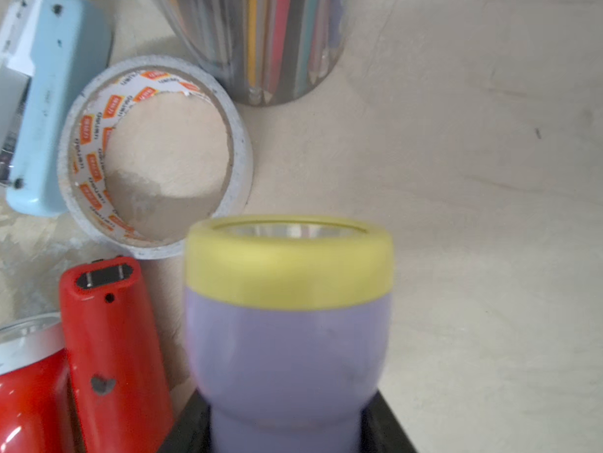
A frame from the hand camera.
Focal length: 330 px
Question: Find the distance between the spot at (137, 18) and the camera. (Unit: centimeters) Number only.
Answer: 18

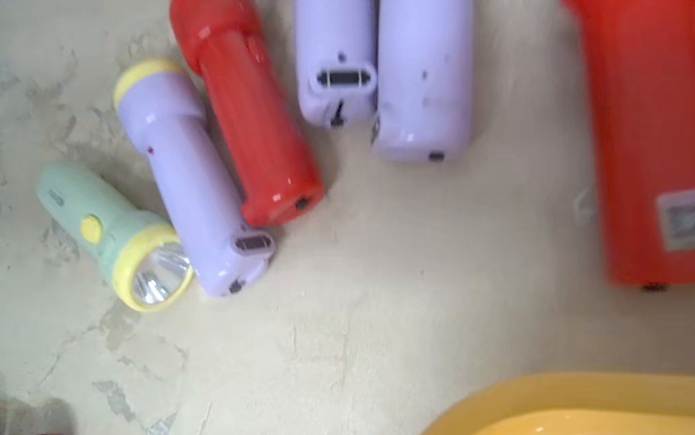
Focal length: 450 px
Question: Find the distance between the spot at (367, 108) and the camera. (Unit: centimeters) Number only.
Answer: 20

